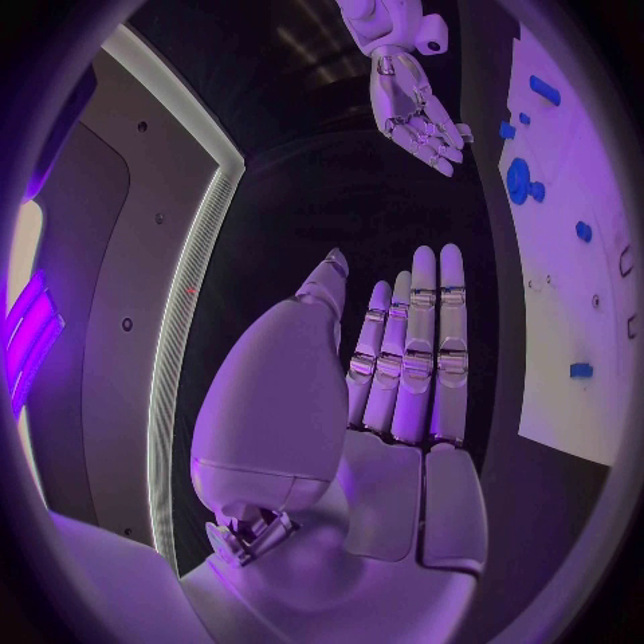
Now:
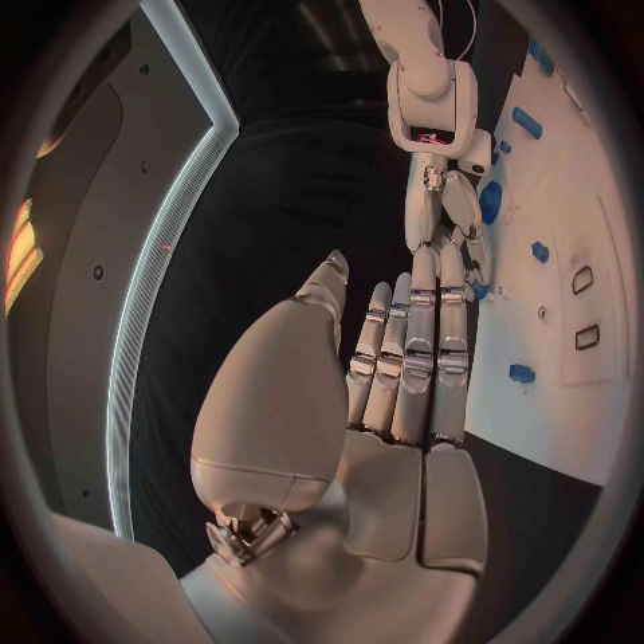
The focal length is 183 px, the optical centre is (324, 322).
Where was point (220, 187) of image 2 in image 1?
[235, 223]
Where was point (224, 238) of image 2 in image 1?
[246, 272]
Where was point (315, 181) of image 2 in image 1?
[328, 198]
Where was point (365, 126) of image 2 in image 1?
[367, 130]
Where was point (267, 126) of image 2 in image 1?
[271, 155]
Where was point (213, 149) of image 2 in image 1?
[223, 188]
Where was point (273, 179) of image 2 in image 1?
[285, 205]
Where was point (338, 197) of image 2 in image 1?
[354, 209]
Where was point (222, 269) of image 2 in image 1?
[247, 303]
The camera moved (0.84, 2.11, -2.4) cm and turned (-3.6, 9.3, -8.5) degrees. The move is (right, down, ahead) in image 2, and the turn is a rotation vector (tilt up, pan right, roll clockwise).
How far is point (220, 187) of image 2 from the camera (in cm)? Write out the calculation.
Match in image 1: (235, 223)
Lens distortion: too large to triangulate
Depth ≈ 107.2 cm
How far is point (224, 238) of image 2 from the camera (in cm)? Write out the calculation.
Match in image 1: (246, 272)
Lens distortion: too large to triangulate
Depth ≈ 92.1 cm
